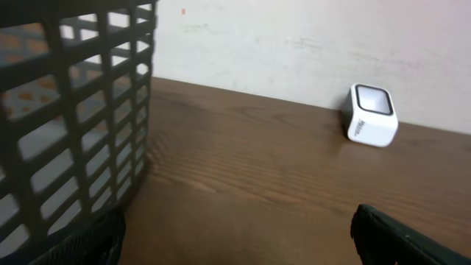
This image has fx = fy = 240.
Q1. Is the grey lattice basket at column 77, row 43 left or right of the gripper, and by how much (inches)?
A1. 3.2 in left

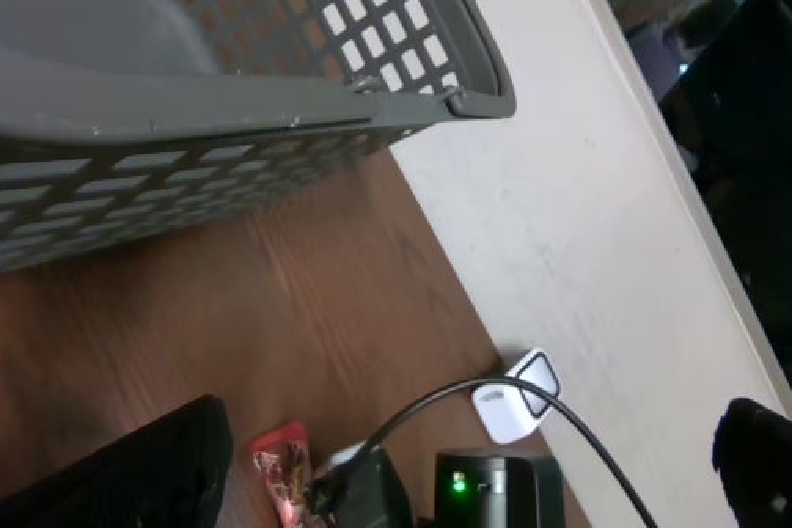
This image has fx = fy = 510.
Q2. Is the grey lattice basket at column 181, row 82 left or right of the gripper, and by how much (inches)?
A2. 2.6 in left

